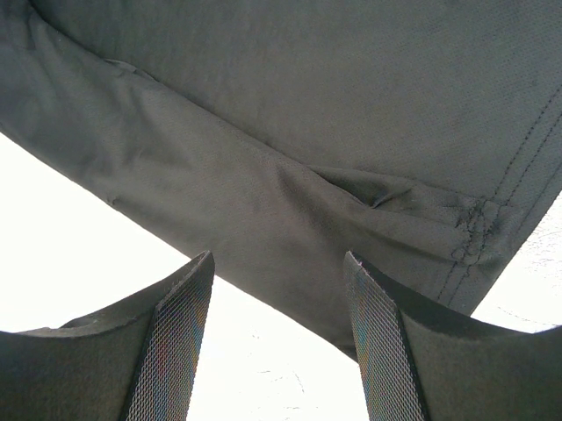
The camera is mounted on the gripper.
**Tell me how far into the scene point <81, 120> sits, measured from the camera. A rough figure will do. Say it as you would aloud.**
two hundred fifty-six millimetres

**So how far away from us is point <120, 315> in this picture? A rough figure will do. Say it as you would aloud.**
eighty millimetres

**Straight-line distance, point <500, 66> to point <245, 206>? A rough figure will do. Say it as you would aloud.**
one hundred fifty-three millimetres

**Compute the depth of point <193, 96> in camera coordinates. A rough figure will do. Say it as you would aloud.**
two hundred twenty-one millimetres

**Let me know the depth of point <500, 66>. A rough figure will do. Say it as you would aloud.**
one hundred fifty-nine millimetres

